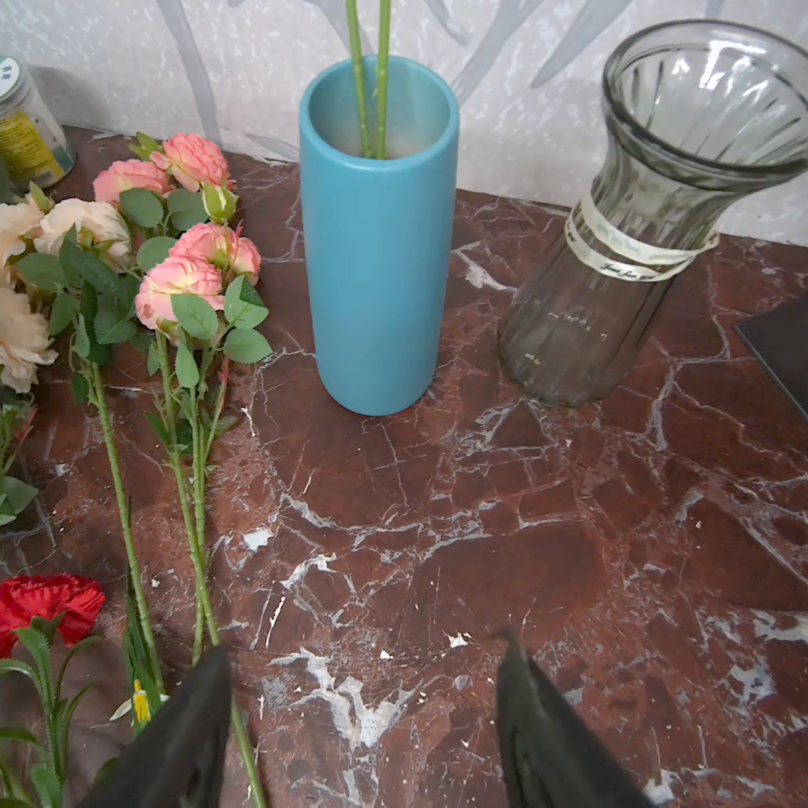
Viewing this photo the right way up, on which side of the blue vase does the jar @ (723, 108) appear: left or right? -> right
From the camera's view, is the claim 'the jar is not right of the blue vase' mistaken? -> yes
